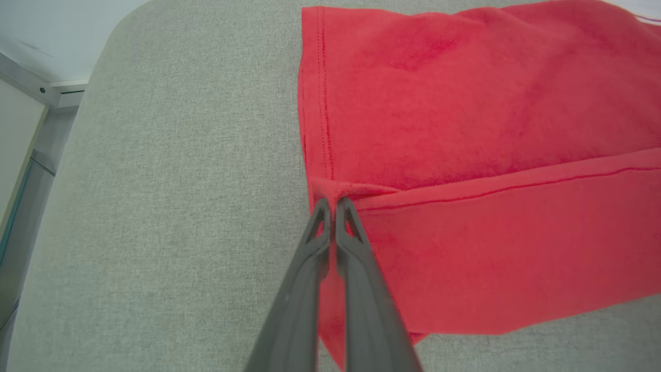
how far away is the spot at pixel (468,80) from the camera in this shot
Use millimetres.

180

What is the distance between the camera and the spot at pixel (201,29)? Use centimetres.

23.6

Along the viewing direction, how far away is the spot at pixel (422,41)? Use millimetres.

190

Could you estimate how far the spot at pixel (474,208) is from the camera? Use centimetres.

14.6

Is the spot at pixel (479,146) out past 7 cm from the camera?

yes

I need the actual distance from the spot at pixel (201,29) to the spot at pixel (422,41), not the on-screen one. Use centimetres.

20.1

